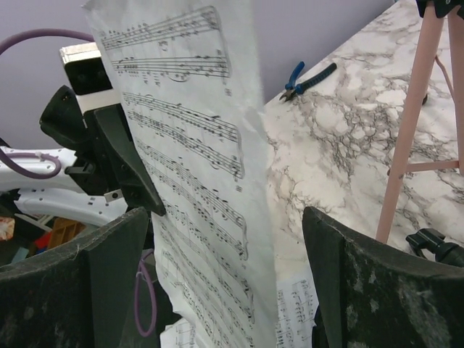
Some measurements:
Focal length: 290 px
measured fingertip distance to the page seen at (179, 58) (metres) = 0.079
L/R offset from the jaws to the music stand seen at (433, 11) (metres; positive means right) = 0.156
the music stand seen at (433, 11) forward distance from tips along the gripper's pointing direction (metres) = 0.148
